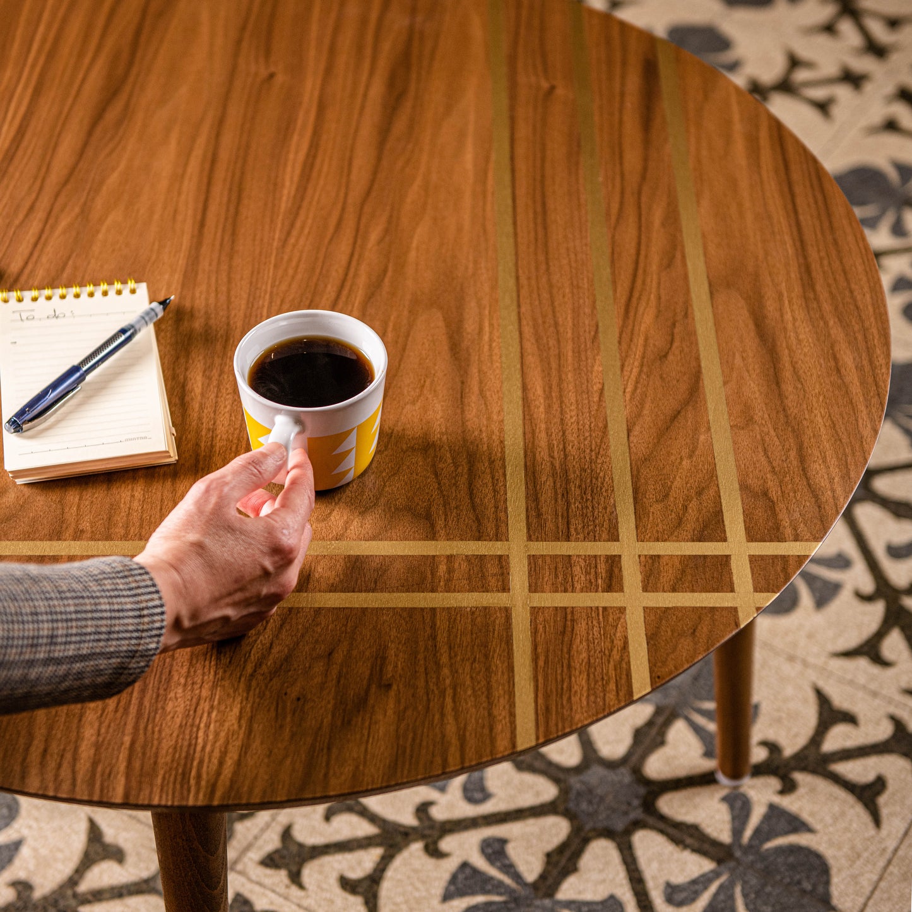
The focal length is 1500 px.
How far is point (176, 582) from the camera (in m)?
0.75
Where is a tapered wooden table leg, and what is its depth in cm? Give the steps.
Position in the image: (733, 707)
Opposite edges: (731, 783), (742, 628)
Span in the image = √((742 - 731)² + (783 - 628)²) = 155 px
Actual span ≈ 11.9 cm
Distance = focal length × actual span / span in the image = 1500 × 11.9 / 155 = 115.2 cm
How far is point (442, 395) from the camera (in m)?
0.89
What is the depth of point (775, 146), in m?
1.04
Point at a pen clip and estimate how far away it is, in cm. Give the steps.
Position in the image: (49, 411)
Opposite edges: (22, 432), (81, 385)
Span in the image = √((81 - 22)² + (432 - 385)²) = 75 px
Actual span ≈ 4.3 cm
Distance = focal length × actual span / span in the image = 1500 × 4.3 / 75 = 86.0 cm
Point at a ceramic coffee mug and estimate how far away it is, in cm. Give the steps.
Position in the image: (320, 425)
Opposite edges: (284, 313), (348, 481)
Span in the image = √((348 - 284)² + (481 - 313)²) = 180 px
Actual span ≈ 9.7 cm
Distance = focal length × actual span / span in the image = 1500 × 9.7 / 180 = 80.8 cm
